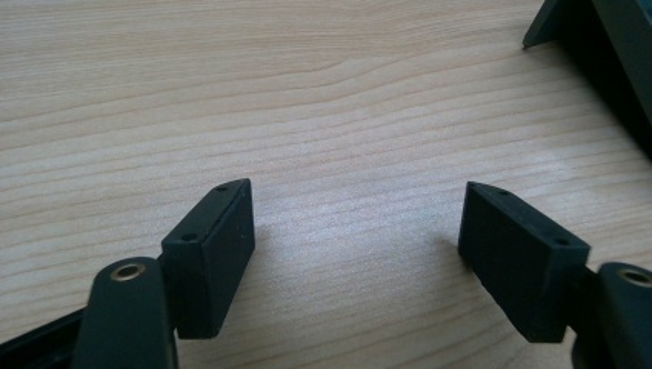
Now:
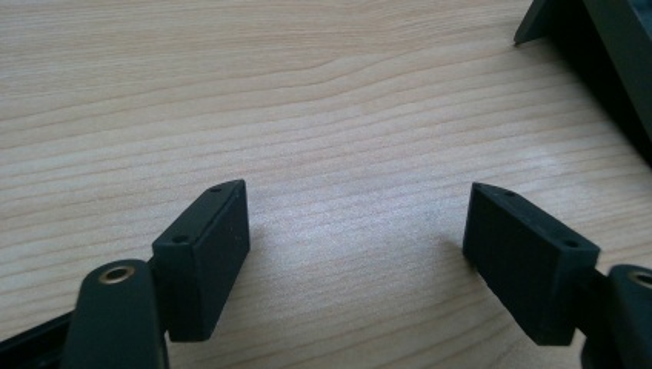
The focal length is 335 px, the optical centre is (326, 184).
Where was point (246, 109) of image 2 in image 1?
[255, 111]
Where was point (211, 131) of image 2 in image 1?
[219, 132]
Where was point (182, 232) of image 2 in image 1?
[190, 231]
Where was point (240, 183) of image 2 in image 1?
[246, 182]
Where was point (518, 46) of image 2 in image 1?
[527, 50]
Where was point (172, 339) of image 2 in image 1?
[181, 336]
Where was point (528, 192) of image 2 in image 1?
[536, 197]
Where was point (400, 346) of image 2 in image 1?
[407, 350]
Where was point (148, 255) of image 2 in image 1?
[157, 254]
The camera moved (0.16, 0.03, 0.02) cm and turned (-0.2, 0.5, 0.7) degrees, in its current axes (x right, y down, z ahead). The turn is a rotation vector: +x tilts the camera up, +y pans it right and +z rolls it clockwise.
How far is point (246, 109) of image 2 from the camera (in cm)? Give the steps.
Match in image 1: (255, 111)
Lens distortion: small
With the camera's turn undone = (255, 111) rotated by (0.2, -0.5, -0.7) degrees = (251, 111)
Shift in x = 251 - 246 = 5 px, too small to triangulate
Estimated depth ~ 13.5 cm
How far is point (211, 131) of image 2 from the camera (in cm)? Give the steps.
Match in image 1: (219, 132)
Lens distortion: small
With the camera's turn undone = (219, 132) rotated by (0.2, -0.5, -0.7) degrees = (215, 132)
Shift in x = 215 - 211 = 4 px, too small to triangulate
Estimated depth ~ 12.9 cm
